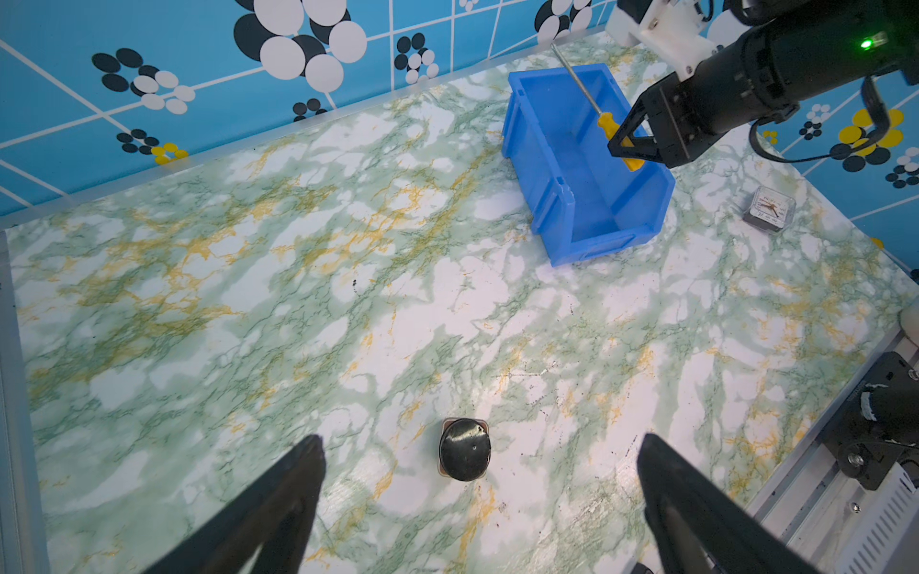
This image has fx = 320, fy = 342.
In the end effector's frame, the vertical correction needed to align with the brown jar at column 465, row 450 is 15 centimetres down.
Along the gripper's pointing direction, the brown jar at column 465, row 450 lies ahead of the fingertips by 11 centimetres.
